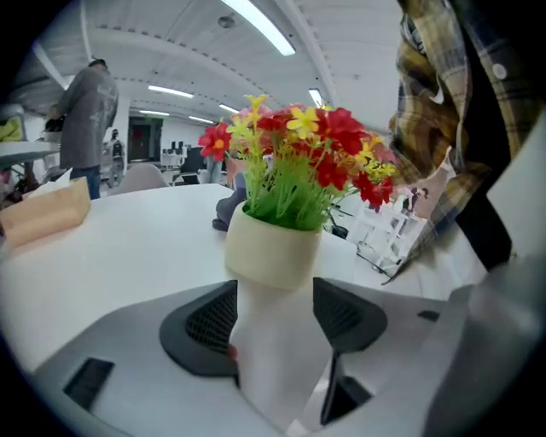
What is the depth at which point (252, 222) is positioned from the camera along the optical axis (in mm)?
136

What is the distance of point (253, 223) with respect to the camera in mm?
136

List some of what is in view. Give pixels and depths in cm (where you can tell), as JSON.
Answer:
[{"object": "flower pot", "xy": [271, 250], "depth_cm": 13.6}, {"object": "tan box", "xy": [44, 217]}]

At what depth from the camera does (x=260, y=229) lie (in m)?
0.134

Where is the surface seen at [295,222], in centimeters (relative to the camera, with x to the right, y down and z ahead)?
(2.4, 0.5, 15.6)

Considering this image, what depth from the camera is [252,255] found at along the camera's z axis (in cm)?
14.2

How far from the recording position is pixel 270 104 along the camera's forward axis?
10.714 feet

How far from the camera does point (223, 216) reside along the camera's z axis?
0.210 m

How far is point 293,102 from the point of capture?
10.120 ft

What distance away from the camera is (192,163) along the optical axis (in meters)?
1.526
